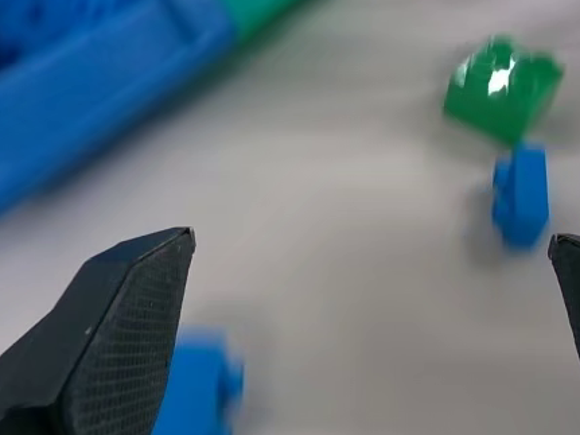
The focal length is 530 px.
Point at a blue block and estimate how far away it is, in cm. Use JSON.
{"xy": [520, 206], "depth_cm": 16.0}
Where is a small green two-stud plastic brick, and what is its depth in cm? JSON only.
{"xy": [502, 86], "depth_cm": 19.2}
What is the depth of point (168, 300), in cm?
8.8
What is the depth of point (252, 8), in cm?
19.4
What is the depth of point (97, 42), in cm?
15.6
